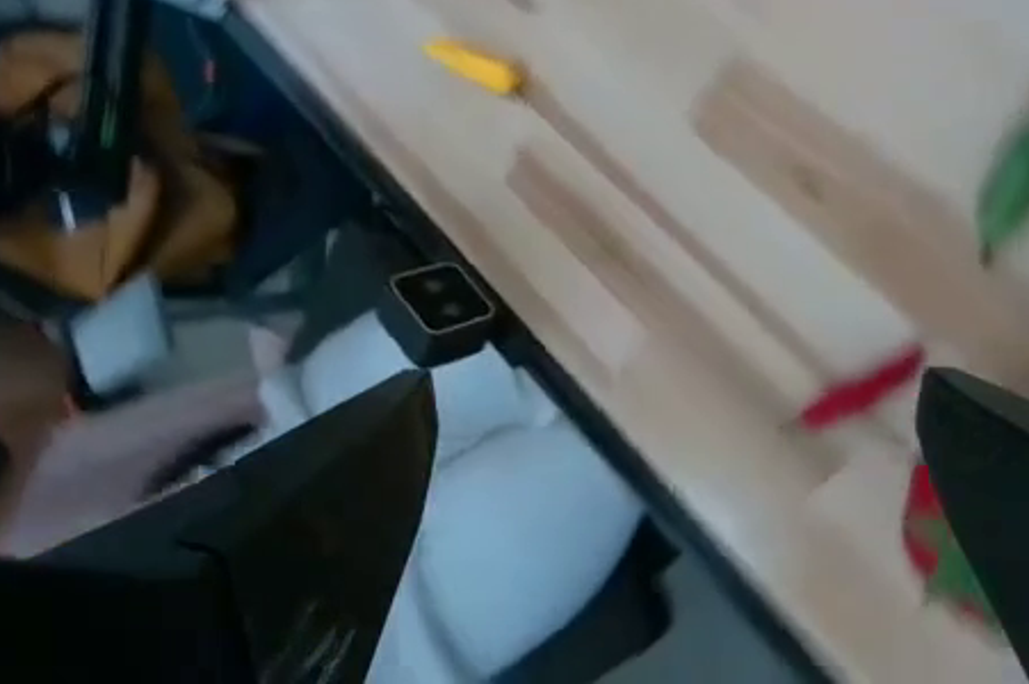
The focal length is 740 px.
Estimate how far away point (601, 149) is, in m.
0.34
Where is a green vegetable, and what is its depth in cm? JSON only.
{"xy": [1018, 181], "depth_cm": 22.6}
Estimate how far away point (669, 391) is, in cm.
34.2
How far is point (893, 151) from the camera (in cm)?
26.0
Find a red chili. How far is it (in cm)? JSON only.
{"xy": [861, 391], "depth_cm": 27.7}
